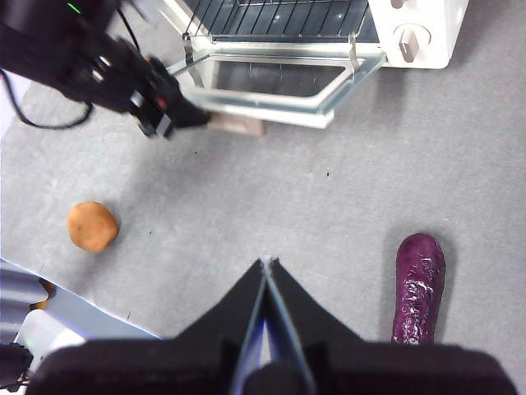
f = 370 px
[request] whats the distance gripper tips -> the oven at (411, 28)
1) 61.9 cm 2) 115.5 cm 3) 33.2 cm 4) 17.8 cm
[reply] 3
